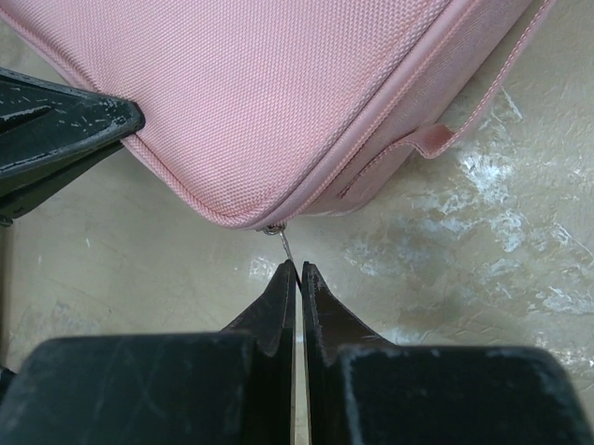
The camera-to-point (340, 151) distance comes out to 12.1 cm.
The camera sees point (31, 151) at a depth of 15.8 cm.
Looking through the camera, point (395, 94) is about 11.5 cm away.
